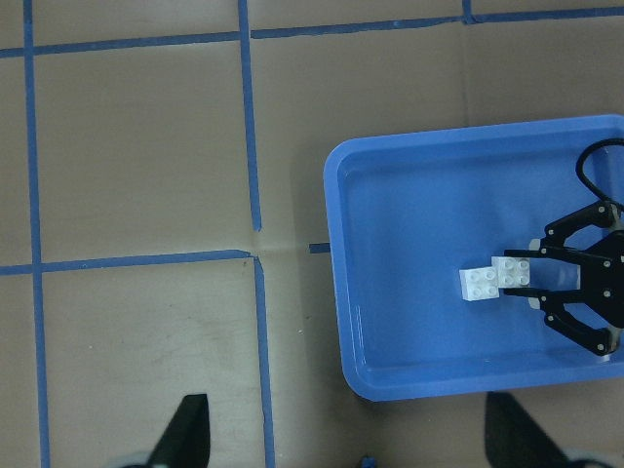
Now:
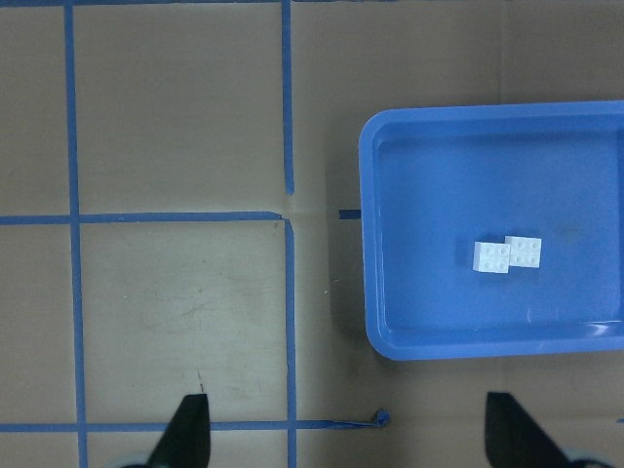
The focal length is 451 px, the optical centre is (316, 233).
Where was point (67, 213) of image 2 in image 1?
[29, 262]
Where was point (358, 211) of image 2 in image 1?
[327, 243]
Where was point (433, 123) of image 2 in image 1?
[399, 148]
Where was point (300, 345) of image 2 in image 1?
[276, 390]
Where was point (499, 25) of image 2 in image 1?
[461, 47]
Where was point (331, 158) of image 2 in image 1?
[298, 191]
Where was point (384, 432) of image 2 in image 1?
out of view
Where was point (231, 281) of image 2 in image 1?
[200, 324]
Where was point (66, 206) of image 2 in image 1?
[28, 255]
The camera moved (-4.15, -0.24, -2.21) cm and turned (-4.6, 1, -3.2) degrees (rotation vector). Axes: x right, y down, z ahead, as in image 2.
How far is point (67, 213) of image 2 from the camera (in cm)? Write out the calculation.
Same point in image 1: (29, 262)
Lens distortion: small
Corrected for the turn = (29, 262) rotated by (4.6, -1, 3.2) degrees = (18, 209)
Disparity in x = 18 - 67 = -49 px
Pixels from centre = 18 - 316 = -298 px
Depth = (focal length * move right - pixels from centre * move ahead) / disparity = (451 * (-4.15) - (-298) * (-2.21)) / (-49) = (-1871.65 - 658.58) / (-49) = -2530.23 / (-49) = 51.6 cm
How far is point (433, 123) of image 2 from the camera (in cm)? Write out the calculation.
Same point in image 1: (399, 148)
Lens distortion: small
Corrected for the turn = (399, 148) rotated by (4.6, -1, 3.2) degrees = (398, 115)
Disparity in x = 398 - 433 = -35 px
Pixels from centre = 398 - 316 = 82 px
Depth = (focal length * move right - pixels from centre * move ahead) / disparity = (451 * (-4.15) - 82 * (-2.21)) / (-35) = (-1871.65 - (-181.22)) / (-35) = -1690.43 / (-35) = 48.3 cm
